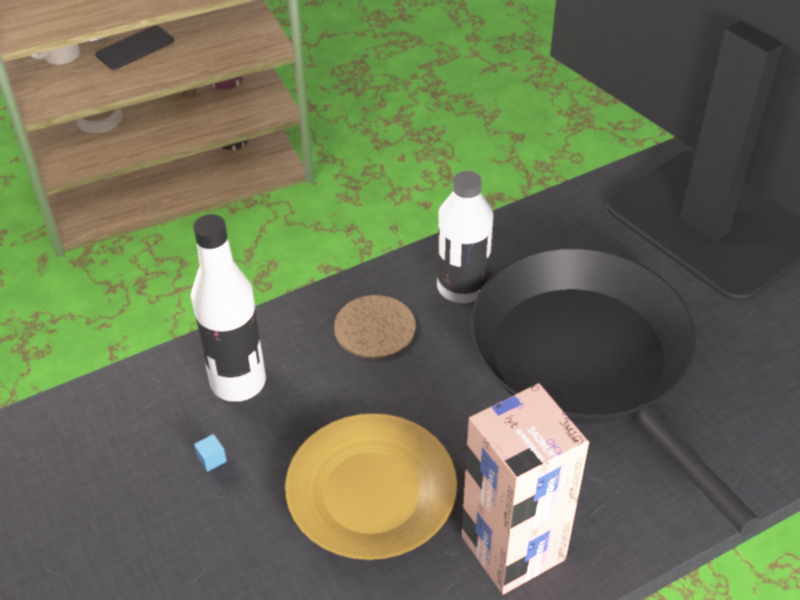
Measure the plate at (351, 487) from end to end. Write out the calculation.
True span ≈ 16.7 cm
Opposite edges: (286, 487), (456, 487)
Span in the image = 456 − 286 = 170 px
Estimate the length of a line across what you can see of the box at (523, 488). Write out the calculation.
True span ≈ 10.1 cm
Opposite edges: (465, 485), (578, 492)
Span in the image = √((578 − 465)² + (492 − 485)²) = 113 px
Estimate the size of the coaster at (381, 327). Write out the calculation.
True span ≈ 9.0 cm
Opposite edges: (334, 327), (414, 327)
Span in the image = 414 − 334 = 80 px
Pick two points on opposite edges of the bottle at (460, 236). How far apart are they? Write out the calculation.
True span ≈ 5.7 cm
Opposite edges: (438, 235), (490, 238)
Span in the image = √((490 − 438)² + (238 − 235)²) = 52 px
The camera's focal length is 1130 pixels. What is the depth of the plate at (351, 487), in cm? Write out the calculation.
Depth = focal length × true span ÷ span in the image = 1130 × 16.7 ÷ 170 = 111.0 cm
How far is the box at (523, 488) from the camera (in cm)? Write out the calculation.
Depth = focal length × true span ÷ span in the image = 1130 × 10.1 ÷ 113 = 101.0 cm
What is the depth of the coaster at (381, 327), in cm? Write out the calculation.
Depth = focal length × true span ÷ span in the image = 1130 × 9.0 ÷ 80 = 127.1 cm
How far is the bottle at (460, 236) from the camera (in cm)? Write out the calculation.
Depth = focal length × true span ÷ span in the image = 1130 × 5.7 ÷ 52 = 123.9 cm
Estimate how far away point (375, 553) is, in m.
1.06
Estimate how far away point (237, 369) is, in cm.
116.7
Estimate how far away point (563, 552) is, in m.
1.06
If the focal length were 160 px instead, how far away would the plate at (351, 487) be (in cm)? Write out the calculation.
Depth = focal length × true span ÷ span in the image = 160 × 16.7 ÷ 170 = 15.7 cm
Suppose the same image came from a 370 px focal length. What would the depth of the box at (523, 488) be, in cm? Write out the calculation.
Depth = focal length × true span ÷ span in the image = 370 × 10.1 ÷ 113 = 33.1 cm
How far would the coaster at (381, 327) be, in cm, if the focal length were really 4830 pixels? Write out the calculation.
Depth = focal length × true span ÷ span in the image = 4830 × 9.0 ÷ 80 = 543.4 cm
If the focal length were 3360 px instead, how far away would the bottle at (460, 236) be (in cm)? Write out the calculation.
Depth = focal length × true span ÷ span in the image = 3360 × 5.7 ÷ 52 = 368.3 cm
